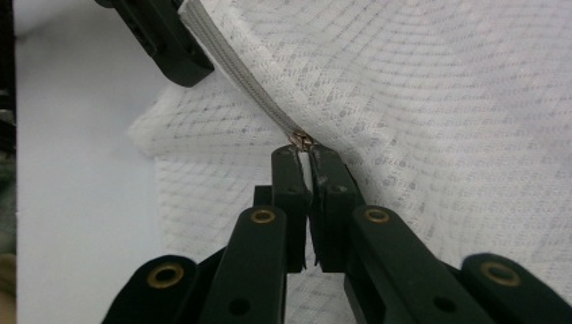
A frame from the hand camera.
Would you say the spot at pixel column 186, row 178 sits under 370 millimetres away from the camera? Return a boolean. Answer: true
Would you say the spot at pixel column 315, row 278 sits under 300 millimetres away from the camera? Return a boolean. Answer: true
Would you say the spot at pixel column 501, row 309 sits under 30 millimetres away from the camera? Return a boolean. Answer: false
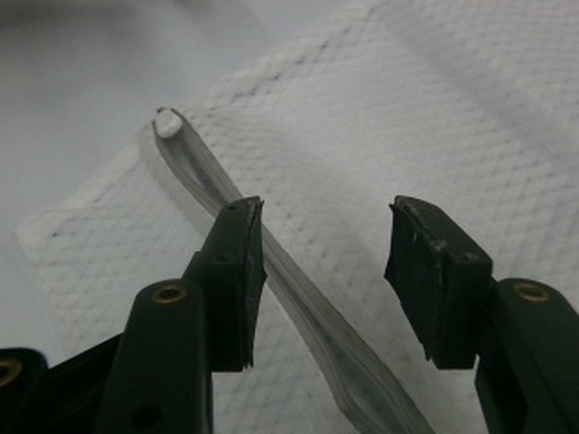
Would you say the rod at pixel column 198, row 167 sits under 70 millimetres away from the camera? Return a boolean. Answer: false
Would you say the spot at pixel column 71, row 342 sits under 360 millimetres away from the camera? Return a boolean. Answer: true
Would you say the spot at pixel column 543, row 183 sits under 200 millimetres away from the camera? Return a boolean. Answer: true
